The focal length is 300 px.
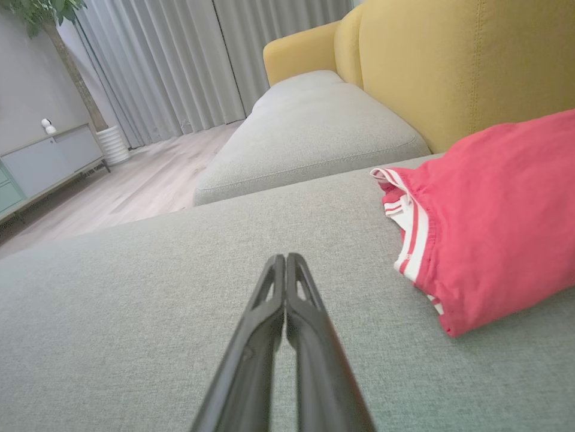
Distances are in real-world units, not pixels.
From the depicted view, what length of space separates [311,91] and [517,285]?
1.410 metres

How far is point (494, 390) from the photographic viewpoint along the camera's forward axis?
14.7cm

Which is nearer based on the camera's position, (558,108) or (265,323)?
(265,323)

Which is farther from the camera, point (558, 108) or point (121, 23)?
point (121, 23)

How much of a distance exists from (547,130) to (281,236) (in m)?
0.245

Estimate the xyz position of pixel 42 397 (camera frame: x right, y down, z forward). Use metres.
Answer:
(-0.189, 0.139, 0.206)

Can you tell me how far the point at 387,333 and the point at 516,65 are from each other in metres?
0.524

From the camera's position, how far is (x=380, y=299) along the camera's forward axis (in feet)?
0.692

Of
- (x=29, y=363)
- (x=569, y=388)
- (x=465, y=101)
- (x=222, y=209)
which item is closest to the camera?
(x=569, y=388)

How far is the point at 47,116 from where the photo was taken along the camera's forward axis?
110.80 inches

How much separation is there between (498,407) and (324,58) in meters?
2.869

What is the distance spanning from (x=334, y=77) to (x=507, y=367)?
2.111 m

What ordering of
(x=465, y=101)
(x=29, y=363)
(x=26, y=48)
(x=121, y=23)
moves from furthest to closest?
(x=121, y=23) > (x=26, y=48) > (x=465, y=101) > (x=29, y=363)

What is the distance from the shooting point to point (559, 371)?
0.147 m

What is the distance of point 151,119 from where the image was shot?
3.871 metres

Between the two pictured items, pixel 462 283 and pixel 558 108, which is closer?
pixel 462 283

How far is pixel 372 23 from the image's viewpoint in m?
1.119

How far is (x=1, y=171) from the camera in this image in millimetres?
1954

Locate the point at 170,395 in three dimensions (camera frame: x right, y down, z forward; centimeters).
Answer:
(-7.8, 11.9, 18.5)

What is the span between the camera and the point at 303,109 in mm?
1030

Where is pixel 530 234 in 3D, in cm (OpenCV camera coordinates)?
(15.1, 1.1, 18.1)

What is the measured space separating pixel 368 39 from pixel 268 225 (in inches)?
46.91

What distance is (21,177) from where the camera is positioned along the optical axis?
2.086 metres
